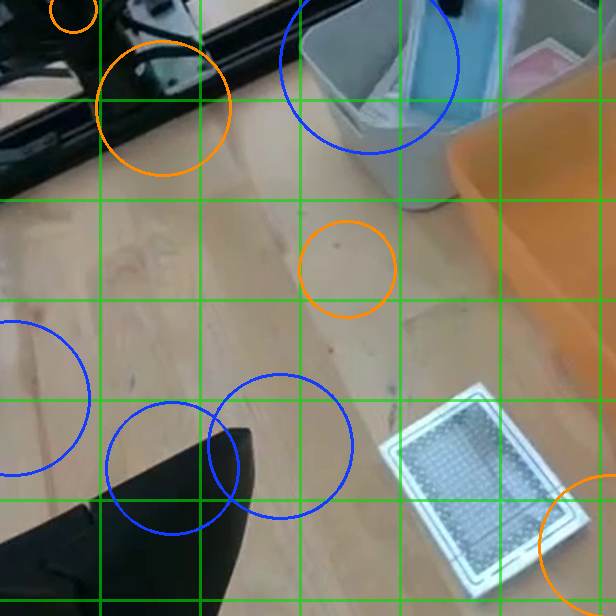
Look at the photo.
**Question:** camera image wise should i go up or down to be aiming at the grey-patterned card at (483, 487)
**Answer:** down

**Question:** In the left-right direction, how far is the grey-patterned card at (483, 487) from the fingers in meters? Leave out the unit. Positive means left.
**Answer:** -0.034

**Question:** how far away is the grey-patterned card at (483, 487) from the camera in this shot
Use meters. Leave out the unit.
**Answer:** 0.302

